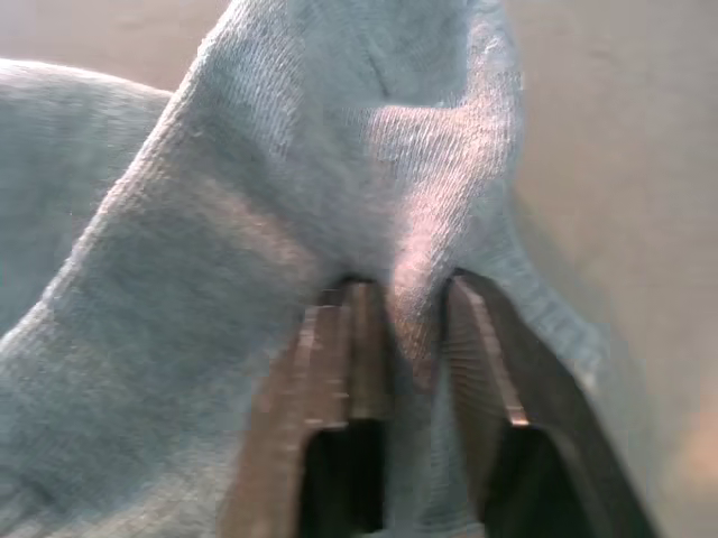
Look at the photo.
Could you check if the sock fabric at pixel (282, 169) is closer to the camera than 5 cm? Answer yes or no.
Answer: No.
What depth would a depth sensor at the camera report for point (349, 206)? In centimetres, please. Digits only.
Answer: 9.5
What is the distance between the camera and point (399, 197)? In centimetres, please. Digits only.
Answer: 9.7
